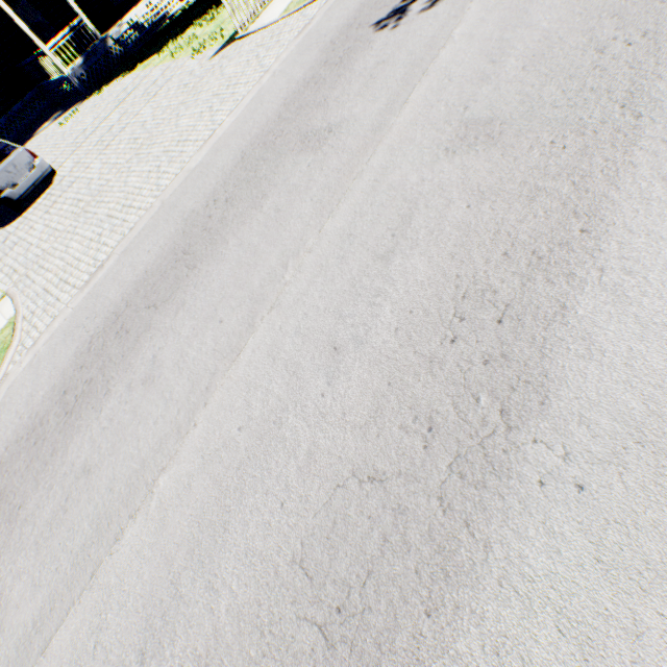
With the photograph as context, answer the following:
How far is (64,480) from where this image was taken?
4.25 meters

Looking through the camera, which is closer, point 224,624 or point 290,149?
point 224,624

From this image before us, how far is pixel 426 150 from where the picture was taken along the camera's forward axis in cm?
450

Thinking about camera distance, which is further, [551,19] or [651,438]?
[551,19]

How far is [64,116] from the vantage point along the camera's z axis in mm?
16750

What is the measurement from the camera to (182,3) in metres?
17.5

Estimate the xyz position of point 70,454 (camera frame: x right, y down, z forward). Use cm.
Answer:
(-350, 161, 443)

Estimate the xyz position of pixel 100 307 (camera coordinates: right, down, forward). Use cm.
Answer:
(-418, -46, 598)

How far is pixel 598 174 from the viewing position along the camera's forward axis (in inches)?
130

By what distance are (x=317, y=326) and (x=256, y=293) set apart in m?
1.18

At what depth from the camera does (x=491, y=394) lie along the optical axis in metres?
2.75

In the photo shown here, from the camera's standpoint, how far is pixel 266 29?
32.2ft

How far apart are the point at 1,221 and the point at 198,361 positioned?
13220mm

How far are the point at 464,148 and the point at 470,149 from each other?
0.30 ft

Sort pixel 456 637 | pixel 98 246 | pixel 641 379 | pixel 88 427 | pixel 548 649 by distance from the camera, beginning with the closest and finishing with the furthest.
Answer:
pixel 548 649, pixel 456 637, pixel 641 379, pixel 88 427, pixel 98 246

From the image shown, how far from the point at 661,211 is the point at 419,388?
260 cm

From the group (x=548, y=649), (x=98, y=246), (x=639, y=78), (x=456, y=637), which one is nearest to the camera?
(x=548, y=649)

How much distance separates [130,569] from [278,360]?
2498 millimetres

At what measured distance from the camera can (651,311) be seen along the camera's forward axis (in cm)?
258

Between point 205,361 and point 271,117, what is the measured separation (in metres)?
5.53

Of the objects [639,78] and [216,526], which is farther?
[639,78]

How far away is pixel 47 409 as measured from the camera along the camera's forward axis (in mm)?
5145

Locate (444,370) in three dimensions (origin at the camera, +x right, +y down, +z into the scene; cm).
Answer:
(100, 33, 299)
